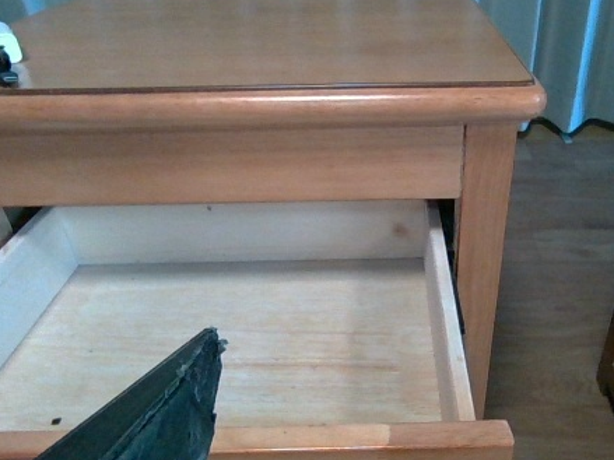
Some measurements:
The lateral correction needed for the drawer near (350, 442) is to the left.
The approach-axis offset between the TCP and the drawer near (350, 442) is 3.4 in.
